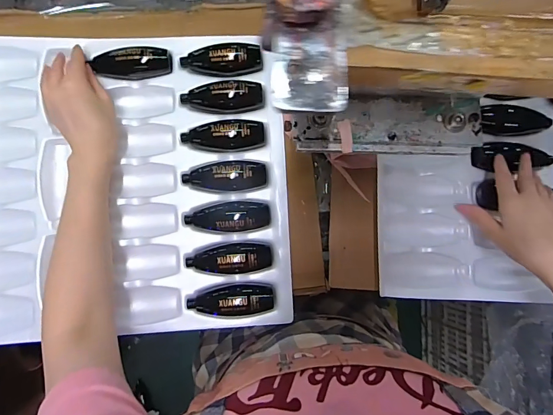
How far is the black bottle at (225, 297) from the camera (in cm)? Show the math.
Edges: (186, 302), (274, 298)
Physical size ≈ 10.6 cm
Size in the image = √((274 - 186)² + (302 - 298)²) = 88 px
Focal length ≈ 370 px
Distance from the camera = focal length · physical size / size in the image = 370 · 10.6 / 88 = 44.6 cm
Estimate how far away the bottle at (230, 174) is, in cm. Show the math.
Edges: (181, 176), (268, 176)
Physical size ≈ 10.8 cm
Size in the image = 268 - 181 = 87 px
Distance from the camera = focal length · physical size / size in the image = 370 · 10.8 / 87 = 45.9 cm
